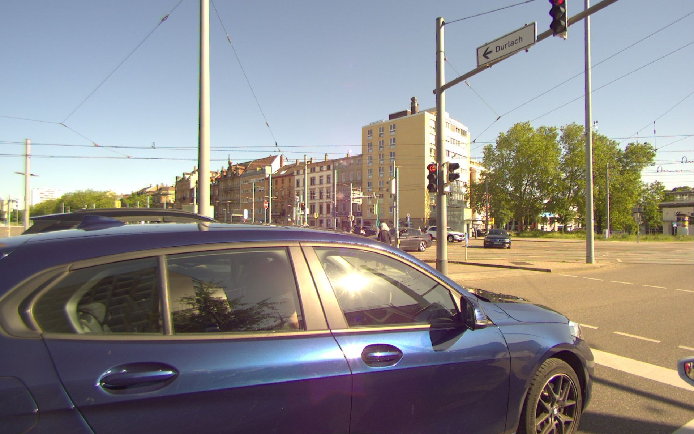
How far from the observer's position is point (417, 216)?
68.5 m

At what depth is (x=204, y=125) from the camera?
27.7ft

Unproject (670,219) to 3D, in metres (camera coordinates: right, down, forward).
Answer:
(61.46, -0.03, 68.15)

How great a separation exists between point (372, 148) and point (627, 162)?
47318 millimetres

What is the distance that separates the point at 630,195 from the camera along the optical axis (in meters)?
63.8

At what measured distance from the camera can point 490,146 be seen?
69775mm

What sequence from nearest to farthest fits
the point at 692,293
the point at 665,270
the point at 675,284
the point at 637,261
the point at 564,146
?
the point at 692,293
the point at 675,284
the point at 665,270
the point at 637,261
the point at 564,146

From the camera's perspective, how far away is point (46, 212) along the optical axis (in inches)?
149

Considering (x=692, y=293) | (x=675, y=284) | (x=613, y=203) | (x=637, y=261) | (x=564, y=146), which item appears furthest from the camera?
(x=564, y=146)

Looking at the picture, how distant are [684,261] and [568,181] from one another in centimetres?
5486

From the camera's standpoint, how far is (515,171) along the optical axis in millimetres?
61671

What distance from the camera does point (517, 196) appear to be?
63.1 meters

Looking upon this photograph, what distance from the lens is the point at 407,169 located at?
230ft

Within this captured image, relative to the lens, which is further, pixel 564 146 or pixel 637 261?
pixel 564 146

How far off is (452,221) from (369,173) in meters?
28.9

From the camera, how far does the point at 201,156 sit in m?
8.39

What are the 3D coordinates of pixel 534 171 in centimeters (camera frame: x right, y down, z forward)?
(3134, -773, 6024)

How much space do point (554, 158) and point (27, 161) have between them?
67.2 metres

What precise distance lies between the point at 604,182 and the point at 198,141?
68.5m

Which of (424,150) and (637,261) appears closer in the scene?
(637,261)

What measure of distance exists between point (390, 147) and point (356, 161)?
30.6ft

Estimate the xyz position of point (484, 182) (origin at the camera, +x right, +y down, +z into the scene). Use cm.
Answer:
(2354, -622, 6199)
